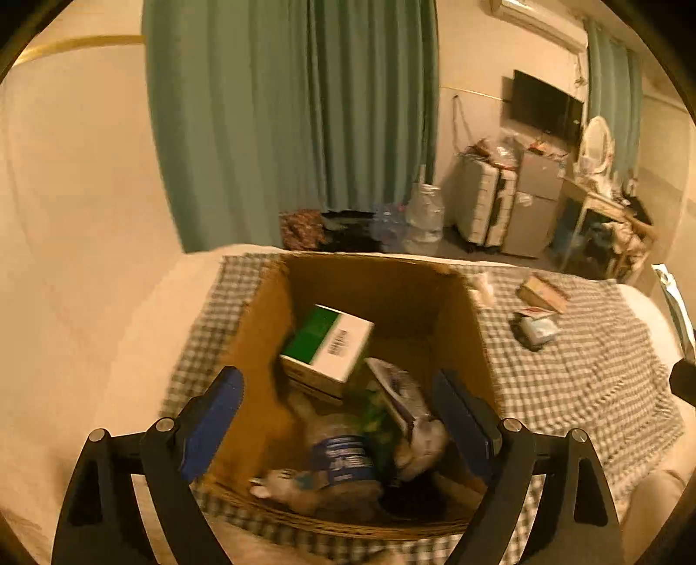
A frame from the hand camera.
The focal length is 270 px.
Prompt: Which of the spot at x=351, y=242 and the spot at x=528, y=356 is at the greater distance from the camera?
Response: The spot at x=351, y=242

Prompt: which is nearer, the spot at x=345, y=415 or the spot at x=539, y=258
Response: The spot at x=345, y=415

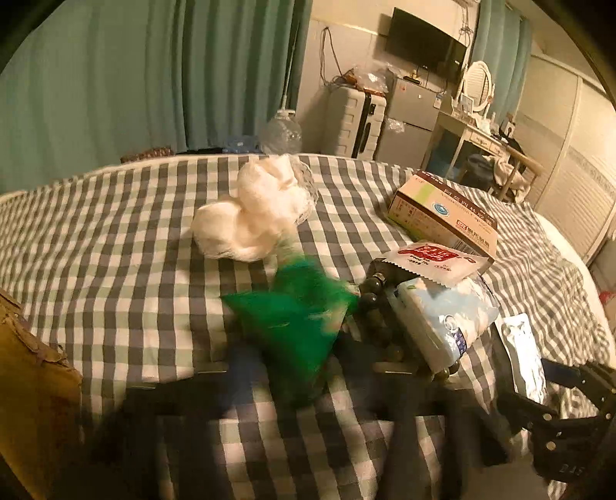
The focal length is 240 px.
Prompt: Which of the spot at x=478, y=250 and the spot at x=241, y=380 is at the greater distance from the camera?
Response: The spot at x=478, y=250

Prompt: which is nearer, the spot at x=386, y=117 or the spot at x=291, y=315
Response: The spot at x=291, y=315

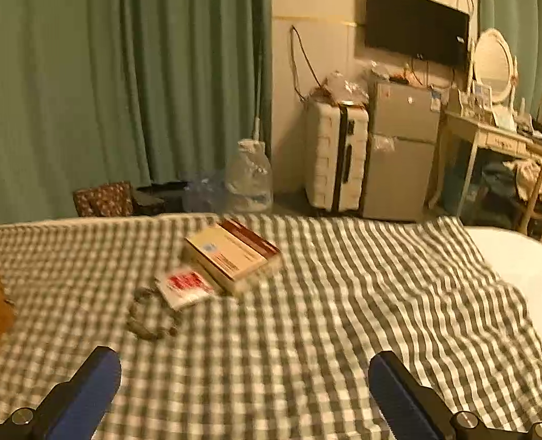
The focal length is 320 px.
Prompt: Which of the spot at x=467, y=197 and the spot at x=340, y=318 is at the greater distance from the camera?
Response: The spot at x=467, y=197

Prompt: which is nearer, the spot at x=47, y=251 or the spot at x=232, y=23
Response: The spot at x=47, y=251

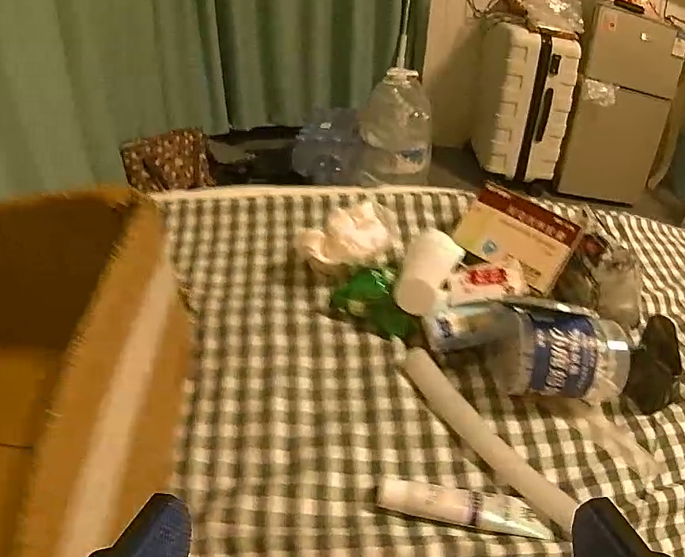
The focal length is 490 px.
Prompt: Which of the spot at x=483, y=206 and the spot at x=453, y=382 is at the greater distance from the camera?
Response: The spot at x=483, y=206

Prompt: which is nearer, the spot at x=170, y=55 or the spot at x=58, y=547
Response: The spot at x=58, y=547

